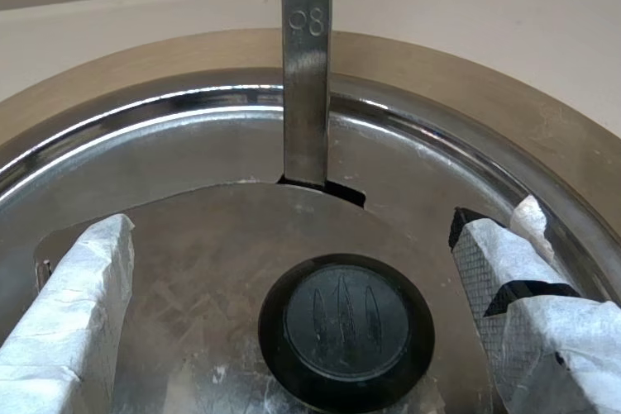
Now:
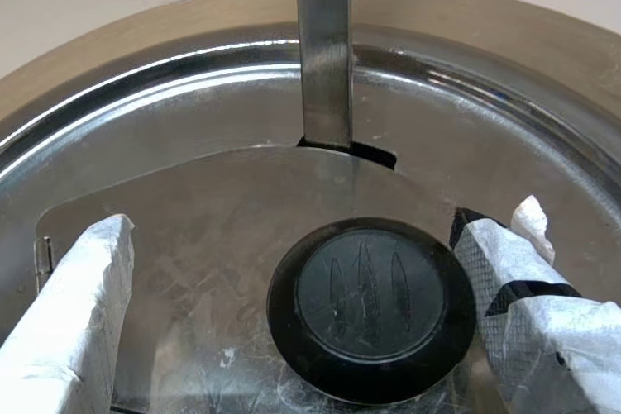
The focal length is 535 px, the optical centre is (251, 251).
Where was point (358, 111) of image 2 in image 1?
[332, 153]
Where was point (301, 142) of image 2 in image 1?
[281, 180]
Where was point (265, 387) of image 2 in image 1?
[254, 401]
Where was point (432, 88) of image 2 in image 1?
[395, 135]
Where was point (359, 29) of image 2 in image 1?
[332, 77]
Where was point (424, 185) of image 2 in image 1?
[390, 223]
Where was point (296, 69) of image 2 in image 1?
[276, 111]
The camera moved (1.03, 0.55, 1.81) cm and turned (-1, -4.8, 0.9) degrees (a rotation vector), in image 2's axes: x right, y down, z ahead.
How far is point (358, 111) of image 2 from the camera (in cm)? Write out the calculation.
In image 1: (332, 153)
Lens distortion: small
Corrected for the turn = (332, 153) rotated by (1, 4.8, -0.9) degrees = (377, 140)
Shift in y = 140 - 111 = 29 px
Pixels from centre = 140 - 251 = -111 px
Depth = (focal length * move down - pixels from centre * move ahead) / shift = (535 * 0.55 - (-111) * 1.81) / 29 = (294.25 - (-200.91)) / 29 = 495.16 / 29 = 17.1 cm
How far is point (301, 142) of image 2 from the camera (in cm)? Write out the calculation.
In image 1: (281, 180)
Lens distortion: small
Corrected for the turn = (281, 180) rotated by (1, 4.8, -0.9) degrees = (325, 169)
Shift in y = 169 - 142 = 27 px
Pixels from centre = 169 - 251 = -82 px
Depth = (focal length * move down - pixels from centre * move ahead) / shift = (535 * 0.55 - (-82) * 1.81) / 27 = (294.25 - (-148.42)) / 27 = 442.67 / 27 = 16.4 cm
